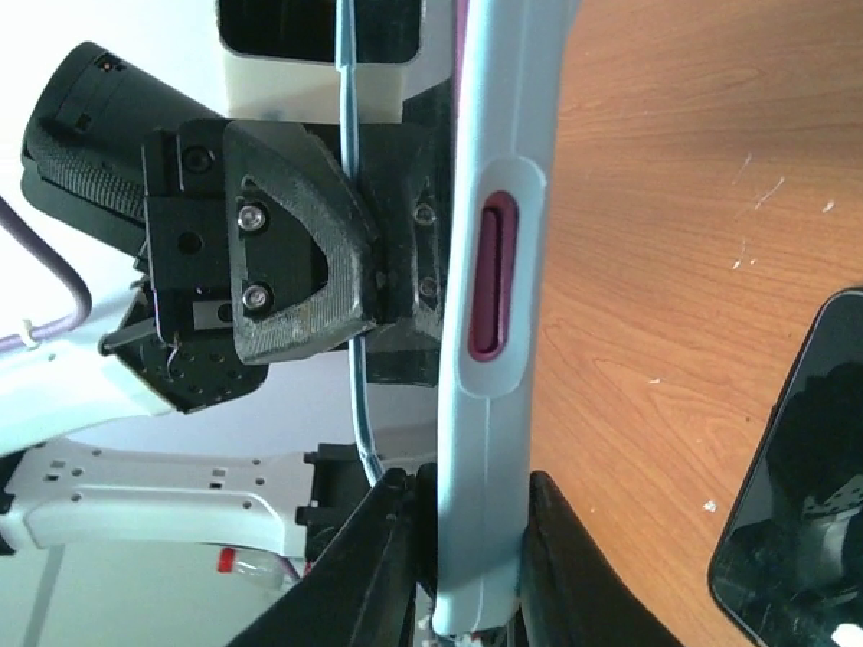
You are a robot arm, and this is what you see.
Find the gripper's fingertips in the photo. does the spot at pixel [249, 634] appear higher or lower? Lower.
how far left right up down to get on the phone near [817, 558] 0.134 meters to the right, 0.114 meters down.
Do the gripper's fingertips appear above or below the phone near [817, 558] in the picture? Above.
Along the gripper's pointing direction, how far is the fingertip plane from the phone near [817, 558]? Around 0.076 meters.
